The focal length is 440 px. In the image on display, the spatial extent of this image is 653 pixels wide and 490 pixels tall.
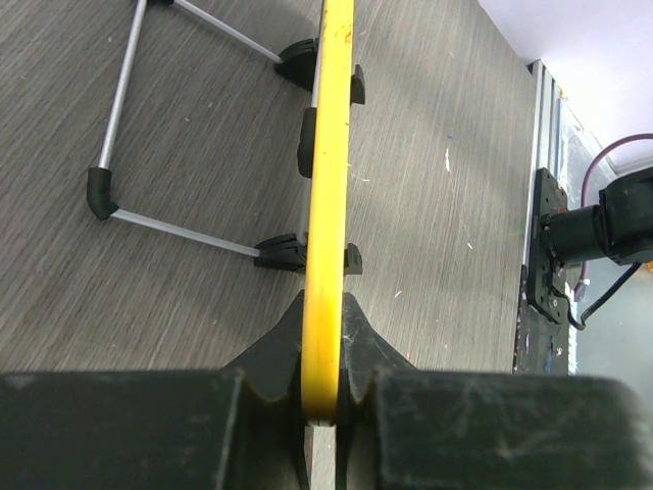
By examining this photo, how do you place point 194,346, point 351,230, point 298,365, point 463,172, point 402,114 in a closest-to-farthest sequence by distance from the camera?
point 298,365, point 194,346, point 351,230, point 402,114, point 463,172

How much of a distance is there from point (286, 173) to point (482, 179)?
0.267 metres

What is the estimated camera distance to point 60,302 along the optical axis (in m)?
0.204

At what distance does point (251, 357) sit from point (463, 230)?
382 mm

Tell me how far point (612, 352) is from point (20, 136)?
709 millimetres

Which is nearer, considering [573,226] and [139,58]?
[139,58]

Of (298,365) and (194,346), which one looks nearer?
(298,365)

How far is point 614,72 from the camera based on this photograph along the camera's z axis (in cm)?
66.7

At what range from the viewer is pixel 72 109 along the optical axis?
0.741ft

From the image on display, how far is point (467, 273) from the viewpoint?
0.424 meters

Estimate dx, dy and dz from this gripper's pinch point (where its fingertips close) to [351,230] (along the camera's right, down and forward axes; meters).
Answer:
(0.021, -0.030, 0.187)

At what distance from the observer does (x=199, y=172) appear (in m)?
0.264

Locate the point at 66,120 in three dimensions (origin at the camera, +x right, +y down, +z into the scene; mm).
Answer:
(-132, -63, 223)

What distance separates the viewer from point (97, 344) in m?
0.210

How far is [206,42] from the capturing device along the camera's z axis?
0.289 m

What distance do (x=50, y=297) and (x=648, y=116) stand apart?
0.863 meters

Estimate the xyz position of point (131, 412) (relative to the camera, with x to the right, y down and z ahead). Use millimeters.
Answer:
(-15, 13, 33)

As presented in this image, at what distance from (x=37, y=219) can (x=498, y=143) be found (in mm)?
482

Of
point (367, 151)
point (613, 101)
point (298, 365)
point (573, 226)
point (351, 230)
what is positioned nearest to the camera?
point (298, 365)

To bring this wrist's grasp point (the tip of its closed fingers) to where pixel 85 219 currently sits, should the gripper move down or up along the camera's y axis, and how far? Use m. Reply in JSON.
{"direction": "up", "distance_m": 0.031}

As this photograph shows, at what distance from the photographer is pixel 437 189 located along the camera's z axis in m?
0.423

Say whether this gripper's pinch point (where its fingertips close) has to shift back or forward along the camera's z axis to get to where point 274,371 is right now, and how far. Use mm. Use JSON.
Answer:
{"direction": "back", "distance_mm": 69}

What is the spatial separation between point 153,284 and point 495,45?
0.555m

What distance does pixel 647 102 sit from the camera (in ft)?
2.267

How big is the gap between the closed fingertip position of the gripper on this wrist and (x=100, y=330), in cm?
12.6

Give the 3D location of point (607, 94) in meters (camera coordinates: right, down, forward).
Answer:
(0.452, -0.242, 0.699)

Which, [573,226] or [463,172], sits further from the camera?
[573,226]
